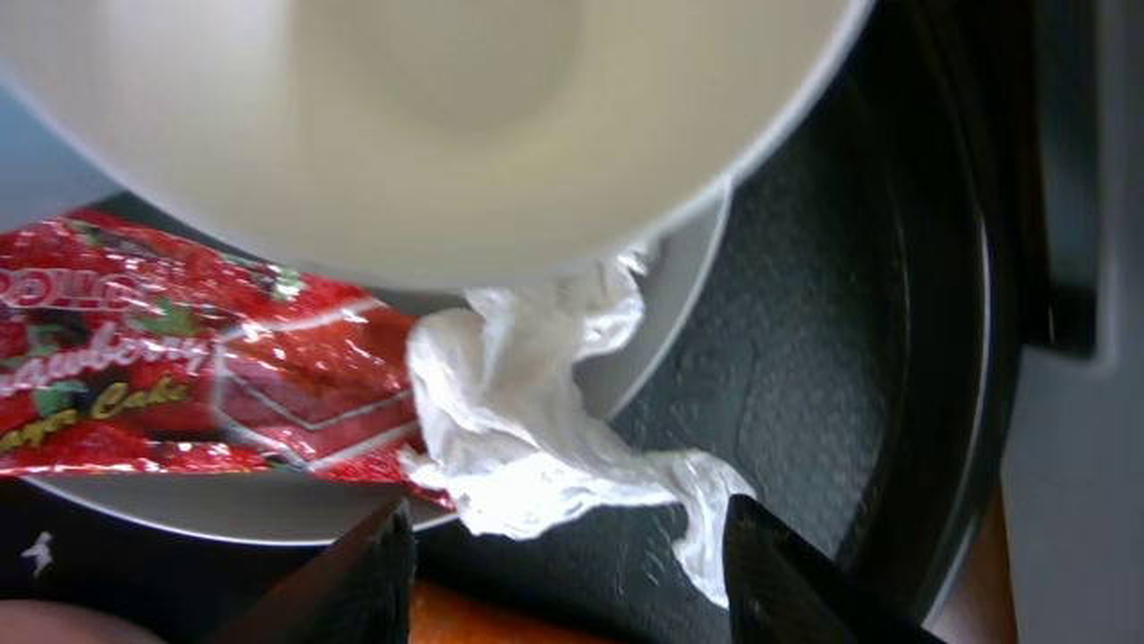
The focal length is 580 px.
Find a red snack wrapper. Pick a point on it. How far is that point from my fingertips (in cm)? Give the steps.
Where the fingertips would meet: at (567, 529), depth ≈ 9.5 cm
Red snack wrapper: at (163, 378), depth ≈ 12.4 cm
Ahead = object depth − fingertip depth = 12.4 − 9.5 = 2.9 cm
Right of the fingertips ≈ -8.7 cm
Down from the fingertips ≈ -2.2 cm
Distance = √(ahead² + right² + down²) = √(2.9² + (-8.7)² + (-2.2)²) = 9.4 cm
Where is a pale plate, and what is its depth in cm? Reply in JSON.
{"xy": [671, 296], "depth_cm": 13.8}
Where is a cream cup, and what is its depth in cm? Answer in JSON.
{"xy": [538, 108], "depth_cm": 12.7}
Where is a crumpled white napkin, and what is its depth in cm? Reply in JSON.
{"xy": [538, 430], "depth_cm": 11.4}
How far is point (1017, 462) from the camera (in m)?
0.17
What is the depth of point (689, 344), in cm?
15.3
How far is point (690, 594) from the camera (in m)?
0.18
